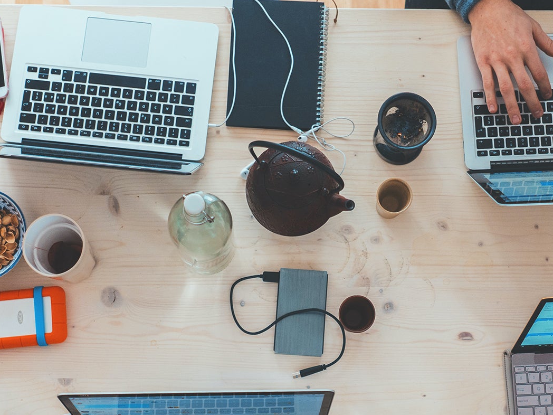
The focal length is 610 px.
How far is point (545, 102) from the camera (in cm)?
94.6
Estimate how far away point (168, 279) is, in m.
0.911
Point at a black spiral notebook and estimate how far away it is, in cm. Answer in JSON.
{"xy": [277, 64], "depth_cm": 94.9}
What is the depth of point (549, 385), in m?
0.898
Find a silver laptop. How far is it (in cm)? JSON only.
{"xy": [107, 90], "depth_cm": 90.1}
